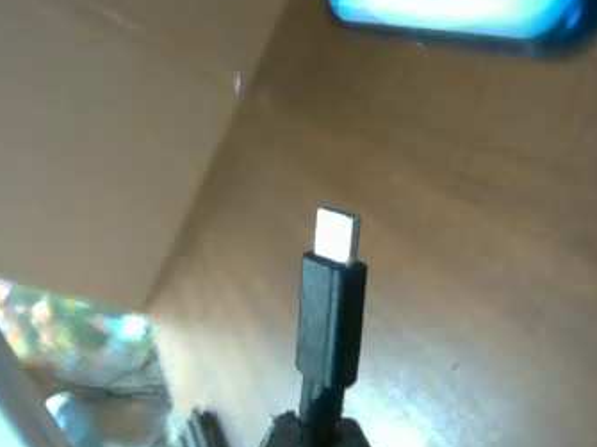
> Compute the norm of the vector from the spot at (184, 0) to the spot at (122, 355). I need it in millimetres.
about 2170 mm
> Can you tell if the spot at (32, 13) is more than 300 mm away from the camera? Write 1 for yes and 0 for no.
1
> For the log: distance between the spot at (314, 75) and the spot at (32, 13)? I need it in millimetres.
about 366 mm
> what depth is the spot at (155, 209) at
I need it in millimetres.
about 893 mm
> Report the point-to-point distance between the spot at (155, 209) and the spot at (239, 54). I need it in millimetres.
about 264 mm
